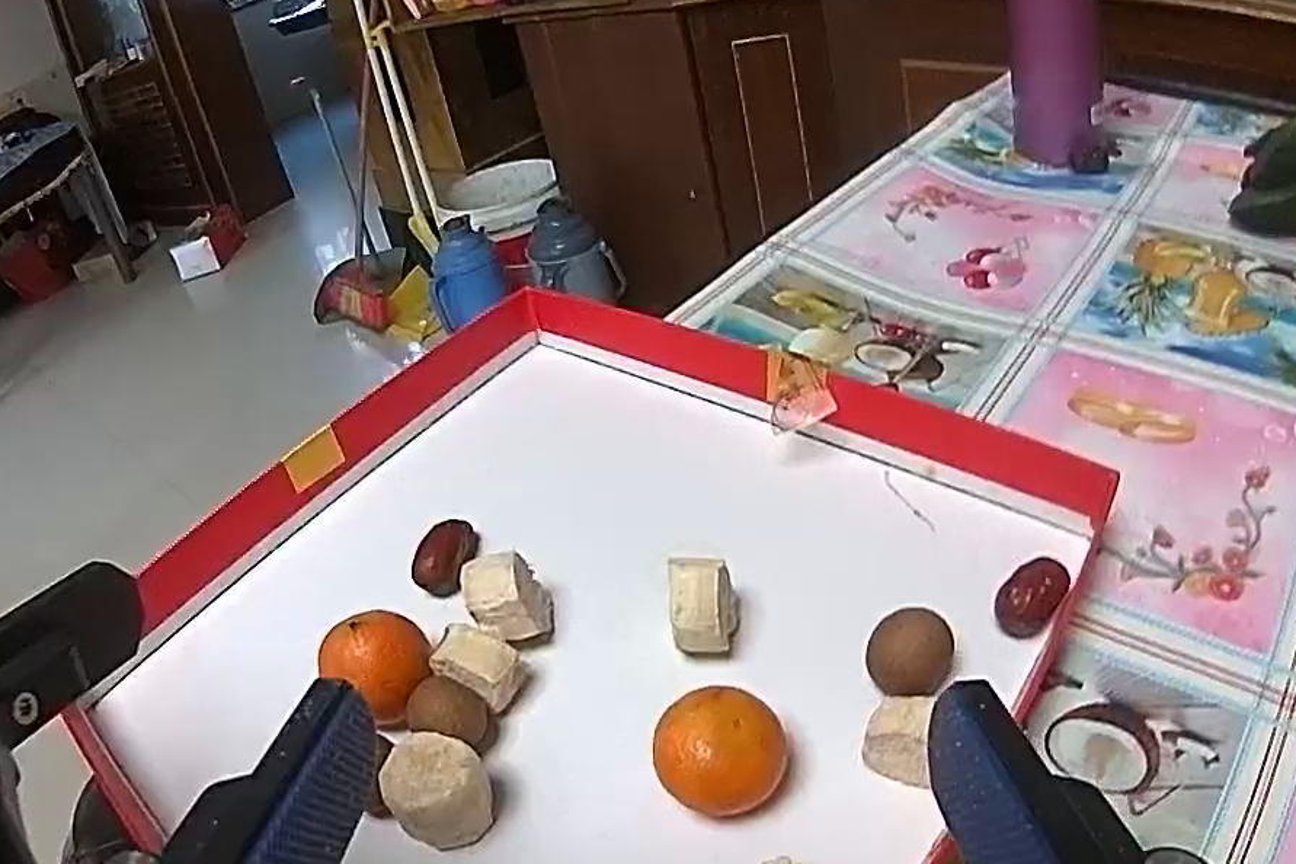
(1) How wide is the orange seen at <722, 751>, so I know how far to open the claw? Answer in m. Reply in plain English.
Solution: The physical width of the orange seen at <722, 751> comes out to 0.033 meters.
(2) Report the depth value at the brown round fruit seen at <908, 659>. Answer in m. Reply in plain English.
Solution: From where the picture was taken, the brown round fruit seen at <908, 659> is about 0.224 meters away.
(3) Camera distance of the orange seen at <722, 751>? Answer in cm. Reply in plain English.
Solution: The distance from the camera to the orange seen at <722, 751> is 20.0 centimeters.
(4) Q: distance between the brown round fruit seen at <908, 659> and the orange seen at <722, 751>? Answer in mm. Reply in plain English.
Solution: From the brown round fruit seen at <908, 659> to the orange seen at <722, 751> it is 58 millimeters.
